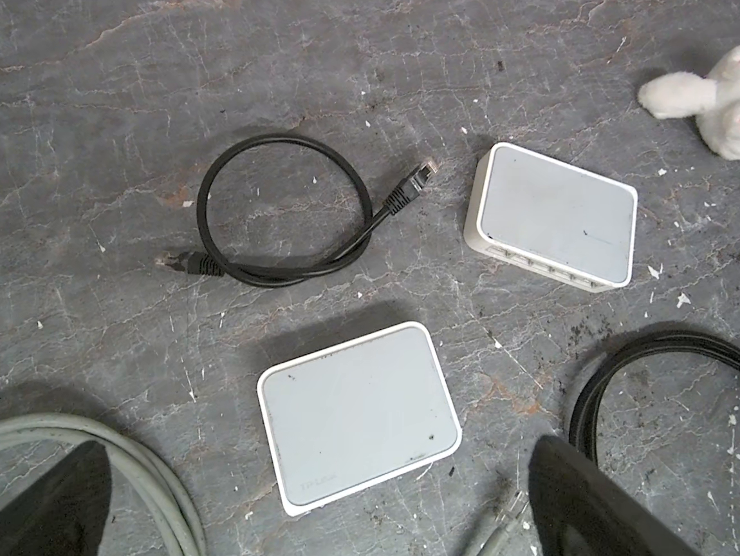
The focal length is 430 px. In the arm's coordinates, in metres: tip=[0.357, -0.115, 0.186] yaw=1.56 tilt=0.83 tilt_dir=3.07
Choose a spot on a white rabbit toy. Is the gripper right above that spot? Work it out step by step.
White rabbit toy: pixel (735, 103)
Where the gripper would land: (297, 426)
Error right in the picture: about 0.307 m
Error up in the picture: about 0.192 m
Picture right, in the arm's axes = (cos(yaw), sin(yaw)) = (cos(1.56), sin(1.56)) = (0.011, 1.000)
Picture up, in the arm's axes = (-sin(yaw), cos(yaw)) = (-1.000, 0.011)
Move = error right * picture right + error up * picture up = 0.307 * (0.011, 1.000) + 0.192 * (-1.000, 0.011) = (-0.189, 0.309) m
Goal = tip + move = (0.357, -0.115) + (-0.189, 0.309) = (0.168, 0.194) m
Length of the move = sqrt((-0.189)^2 + 0.309^2) = 0.362 m
Lined up (within 0.02 m)? 0.362 >= 0.02, so no
